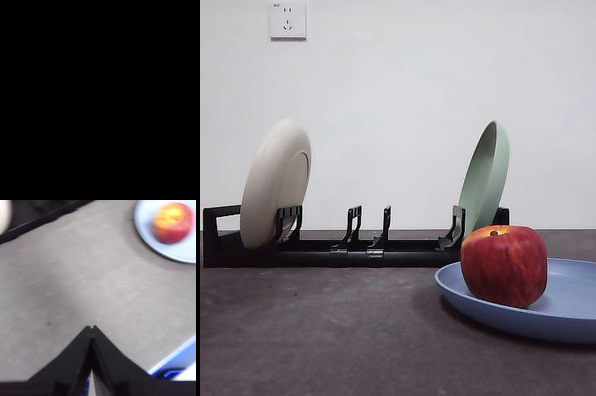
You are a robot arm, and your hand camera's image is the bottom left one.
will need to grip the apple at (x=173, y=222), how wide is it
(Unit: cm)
7.5 centimeters
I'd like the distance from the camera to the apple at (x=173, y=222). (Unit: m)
0.445 meters
